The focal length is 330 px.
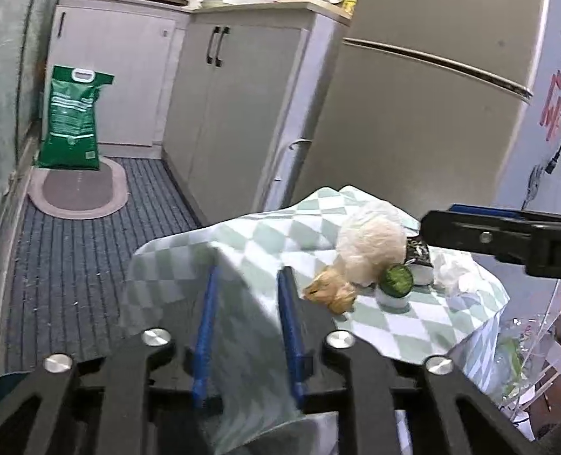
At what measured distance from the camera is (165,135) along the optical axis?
4.649 ft

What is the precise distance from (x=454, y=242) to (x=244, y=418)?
233 mm

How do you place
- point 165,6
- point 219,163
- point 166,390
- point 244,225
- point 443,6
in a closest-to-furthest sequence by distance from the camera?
point 166,390, point 244,225, point 443,6, point 219,163, point 165,6

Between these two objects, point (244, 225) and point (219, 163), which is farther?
point (219, 163)

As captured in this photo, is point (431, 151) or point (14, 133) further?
point (14, 133)

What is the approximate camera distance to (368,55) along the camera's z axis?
548 mm

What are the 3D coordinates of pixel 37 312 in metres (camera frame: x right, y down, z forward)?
(-0.528, 0.207, 0.573)

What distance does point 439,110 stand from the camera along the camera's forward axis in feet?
1.45

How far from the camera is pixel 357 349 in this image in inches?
3.13

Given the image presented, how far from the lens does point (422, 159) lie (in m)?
0.49

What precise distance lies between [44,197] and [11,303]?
1.632ft

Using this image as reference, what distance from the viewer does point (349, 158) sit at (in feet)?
2.04

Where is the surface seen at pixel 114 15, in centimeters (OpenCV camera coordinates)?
(-66.0, -84.7, 100.7)

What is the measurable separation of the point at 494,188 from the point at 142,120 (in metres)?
1.40

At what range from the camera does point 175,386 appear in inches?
2.66

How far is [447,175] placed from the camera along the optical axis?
17.75 inches

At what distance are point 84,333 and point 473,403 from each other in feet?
2.39

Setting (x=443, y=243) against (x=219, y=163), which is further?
(x=219, y=163)

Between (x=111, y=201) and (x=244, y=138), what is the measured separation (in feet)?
1.86

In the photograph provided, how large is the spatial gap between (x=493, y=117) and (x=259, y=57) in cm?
58.0

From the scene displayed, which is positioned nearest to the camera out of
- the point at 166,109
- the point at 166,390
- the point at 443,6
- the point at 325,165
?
the point at 166,390

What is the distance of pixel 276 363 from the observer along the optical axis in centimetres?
20.4

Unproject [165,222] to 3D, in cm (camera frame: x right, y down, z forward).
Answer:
(-38.5, -1.4, 106.4)
